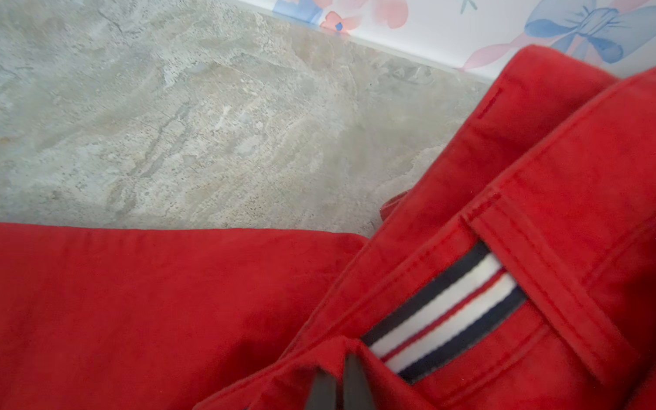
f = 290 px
- further back: point (x=355, y=152) or point (x=345, y=31): point (x=345, y=31)
- estimated depth of point (x=567, y=339): 8.3 cm
- d(point (x=355, y=152), point (x=345, y=31)): 16.0 cm
- point (x=236, y=21) camera distance: 28.4 cm
